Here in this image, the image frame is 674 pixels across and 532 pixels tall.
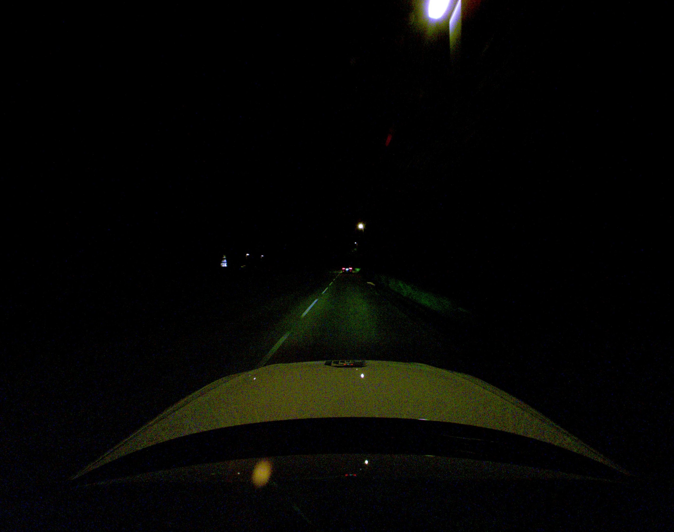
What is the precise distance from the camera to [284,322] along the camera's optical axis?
22.9ft

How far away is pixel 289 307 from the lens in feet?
31.1

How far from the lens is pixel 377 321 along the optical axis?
6.80 meters

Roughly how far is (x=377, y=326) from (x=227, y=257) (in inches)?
425

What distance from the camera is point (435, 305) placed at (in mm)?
7134

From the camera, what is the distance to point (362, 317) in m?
7.40

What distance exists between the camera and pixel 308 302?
10869mm

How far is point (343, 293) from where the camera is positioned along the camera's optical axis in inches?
553

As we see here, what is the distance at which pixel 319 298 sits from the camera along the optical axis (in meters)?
12.3

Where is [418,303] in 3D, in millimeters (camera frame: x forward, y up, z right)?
(8650, -1324, 2641)

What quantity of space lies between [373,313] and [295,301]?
15.0 feet

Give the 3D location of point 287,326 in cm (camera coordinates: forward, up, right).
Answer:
(658, -160, -140)

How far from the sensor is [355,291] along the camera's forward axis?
48.3 feet

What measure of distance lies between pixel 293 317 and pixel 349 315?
5.73ft

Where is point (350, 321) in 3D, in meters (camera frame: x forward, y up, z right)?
(6.97, -1.56, 0.26)

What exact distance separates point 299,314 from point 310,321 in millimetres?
1241
